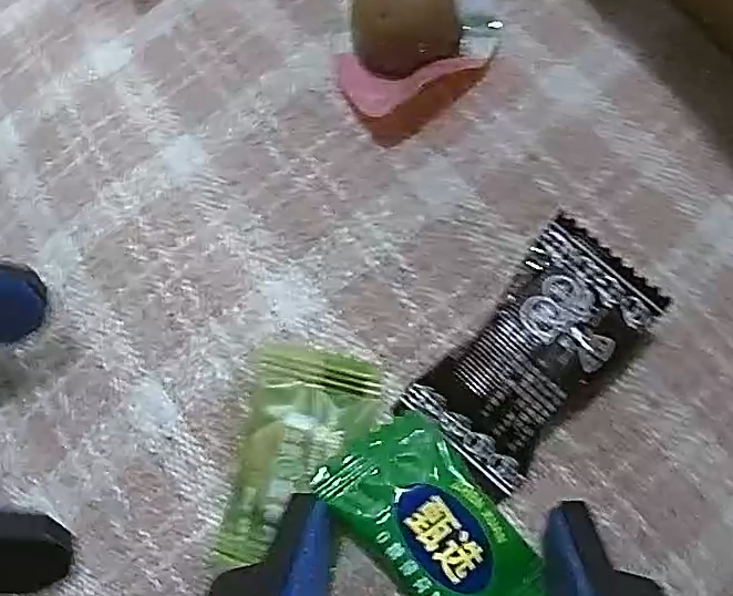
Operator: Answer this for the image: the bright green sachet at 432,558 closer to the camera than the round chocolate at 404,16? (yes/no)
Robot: Yes.
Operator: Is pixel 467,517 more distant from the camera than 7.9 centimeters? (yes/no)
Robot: Yes.
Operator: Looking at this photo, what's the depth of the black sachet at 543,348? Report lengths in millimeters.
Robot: 121 millimeters.
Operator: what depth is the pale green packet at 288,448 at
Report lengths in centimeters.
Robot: 12.6 centimeters.
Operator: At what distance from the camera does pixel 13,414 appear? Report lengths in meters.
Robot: 0.149 meters.
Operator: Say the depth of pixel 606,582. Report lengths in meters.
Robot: 0.089 meters.
